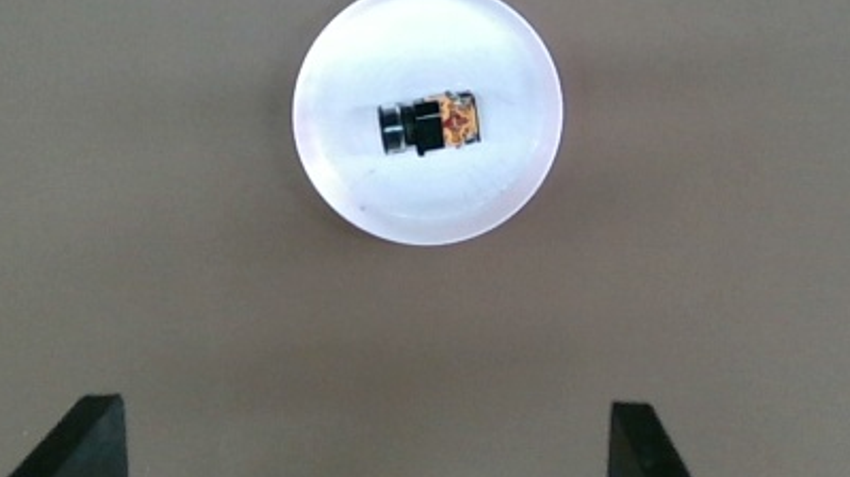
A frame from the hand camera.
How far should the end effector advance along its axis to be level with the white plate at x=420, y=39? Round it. 16 inches ahead.
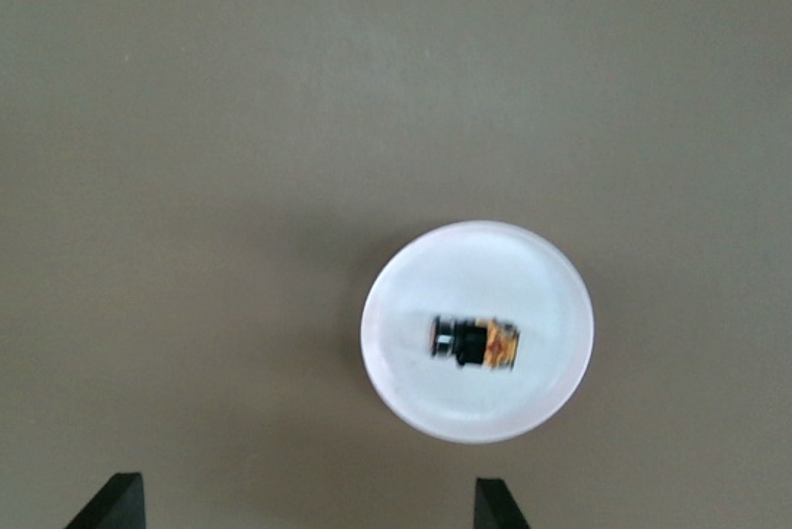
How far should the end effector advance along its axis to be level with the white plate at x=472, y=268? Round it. 12 inches ahead.
